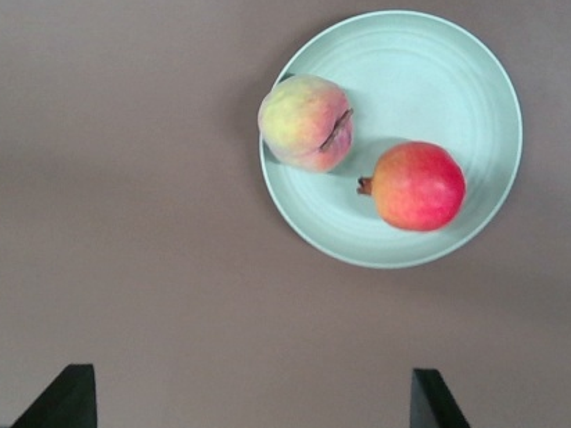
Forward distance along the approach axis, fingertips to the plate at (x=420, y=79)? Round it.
Along the gripper's pointing direction, the plate at (x=420, y=79) lies ahead of the fingertips by 32 cm.
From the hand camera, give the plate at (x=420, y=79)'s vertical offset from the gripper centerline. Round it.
In the wrist view, the vertical jog that puts the tool tip in line with the plate at (x=420, y=79) is 12 cm up.
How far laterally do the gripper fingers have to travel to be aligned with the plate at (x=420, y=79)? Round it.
The lateral move that lines the hand up with the plate at (x=420, y=79) is 13 cm to the right.
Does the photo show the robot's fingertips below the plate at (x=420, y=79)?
Yes.
